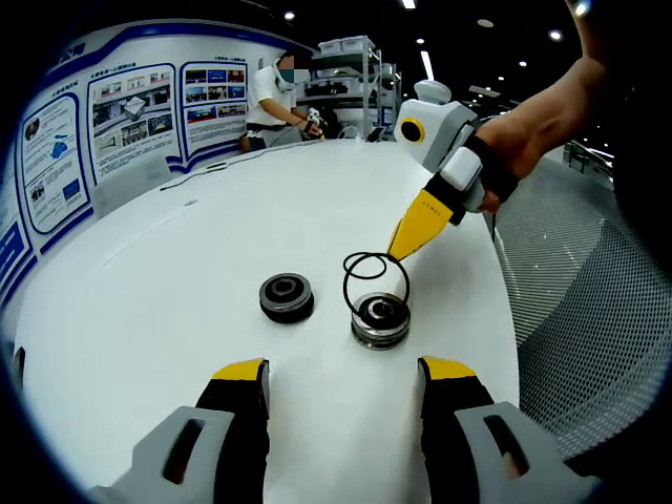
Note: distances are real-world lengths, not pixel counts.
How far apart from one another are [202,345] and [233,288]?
0.07m

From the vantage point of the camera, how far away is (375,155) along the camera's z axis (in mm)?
846

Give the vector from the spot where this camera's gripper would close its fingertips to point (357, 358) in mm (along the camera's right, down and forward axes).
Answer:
(8, 10, 23)

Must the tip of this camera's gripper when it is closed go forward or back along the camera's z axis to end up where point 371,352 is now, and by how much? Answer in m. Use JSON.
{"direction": "forward", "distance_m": 0.027}

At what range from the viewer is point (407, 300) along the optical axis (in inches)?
7.19

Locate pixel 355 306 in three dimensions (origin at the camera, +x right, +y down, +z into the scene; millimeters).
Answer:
(11, 35, 157)

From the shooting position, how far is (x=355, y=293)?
19.2cm

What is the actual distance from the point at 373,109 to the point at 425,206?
9.904 ft

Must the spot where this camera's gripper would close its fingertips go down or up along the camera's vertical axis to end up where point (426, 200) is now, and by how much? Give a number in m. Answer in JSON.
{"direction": "up", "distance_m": 0.098}

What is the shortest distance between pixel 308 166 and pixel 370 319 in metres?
0.63

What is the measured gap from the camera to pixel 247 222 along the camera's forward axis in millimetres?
321

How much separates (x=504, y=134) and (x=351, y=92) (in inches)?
99.35

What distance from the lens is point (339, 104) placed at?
2293mm

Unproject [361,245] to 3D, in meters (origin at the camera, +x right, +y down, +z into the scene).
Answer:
(0.026, -0.014, 0.260)

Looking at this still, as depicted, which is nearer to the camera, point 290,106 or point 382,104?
point 290,106

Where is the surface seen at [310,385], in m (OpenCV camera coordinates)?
(-0.019, 0.081, 0.122)

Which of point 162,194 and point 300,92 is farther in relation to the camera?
point 300,92

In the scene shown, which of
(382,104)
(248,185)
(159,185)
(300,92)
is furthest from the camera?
(382,104)

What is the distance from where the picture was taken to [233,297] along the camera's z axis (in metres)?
0.19

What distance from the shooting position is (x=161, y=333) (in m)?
0.14

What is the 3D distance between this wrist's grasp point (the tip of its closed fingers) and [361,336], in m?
0.03

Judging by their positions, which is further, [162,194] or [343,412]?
[162,194]

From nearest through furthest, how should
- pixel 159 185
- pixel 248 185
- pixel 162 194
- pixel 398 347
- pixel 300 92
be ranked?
pixel 398 347 → pixel 248 185 → pixel 162 194 → pixel 159 185 → pixel 300 92

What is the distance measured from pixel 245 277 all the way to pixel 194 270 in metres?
0.07

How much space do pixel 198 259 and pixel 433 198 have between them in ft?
0.86

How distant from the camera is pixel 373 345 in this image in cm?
14.2

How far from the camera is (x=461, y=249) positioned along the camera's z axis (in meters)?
0.25
